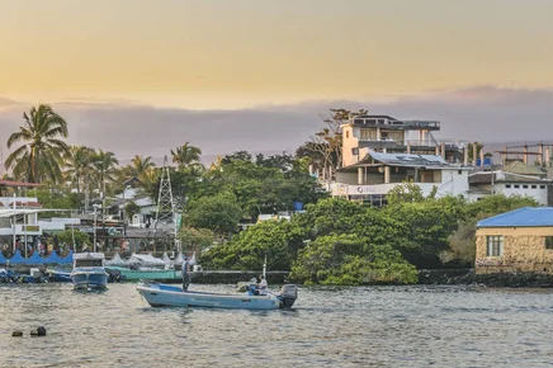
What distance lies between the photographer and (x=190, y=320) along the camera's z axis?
57112 mm

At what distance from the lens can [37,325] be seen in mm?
54744

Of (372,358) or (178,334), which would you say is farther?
(178,334)

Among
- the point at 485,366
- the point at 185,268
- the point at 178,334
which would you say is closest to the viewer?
the point at 485,366

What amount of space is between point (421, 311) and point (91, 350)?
24.6 meters

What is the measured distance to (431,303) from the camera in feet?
228

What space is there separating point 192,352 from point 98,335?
25.9 feet

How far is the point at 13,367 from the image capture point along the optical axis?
3868 cm

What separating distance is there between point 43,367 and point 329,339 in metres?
13.7

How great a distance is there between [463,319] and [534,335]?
28.1 ft

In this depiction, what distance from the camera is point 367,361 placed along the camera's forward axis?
4086cm

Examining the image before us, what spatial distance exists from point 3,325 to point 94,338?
8.04 metres

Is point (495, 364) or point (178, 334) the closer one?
point (495, 364)

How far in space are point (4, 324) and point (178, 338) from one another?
11.3 metres

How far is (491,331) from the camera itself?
51.2 meters

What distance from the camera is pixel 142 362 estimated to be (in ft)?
132

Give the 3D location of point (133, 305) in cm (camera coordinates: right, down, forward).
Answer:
(-848, 720, 6939)

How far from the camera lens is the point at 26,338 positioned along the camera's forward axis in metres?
48.7

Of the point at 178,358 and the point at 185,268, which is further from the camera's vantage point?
the point at 185,268

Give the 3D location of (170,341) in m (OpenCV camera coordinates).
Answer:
(-4.26, 6.36, 46.96)

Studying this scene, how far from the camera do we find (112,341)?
155ft

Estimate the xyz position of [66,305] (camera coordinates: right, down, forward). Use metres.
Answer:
(-12.64, 7.29, 70.27)

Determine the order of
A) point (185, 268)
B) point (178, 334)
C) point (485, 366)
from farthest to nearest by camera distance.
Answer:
point (185, 268) → point (178, 334) → point (485, 366)
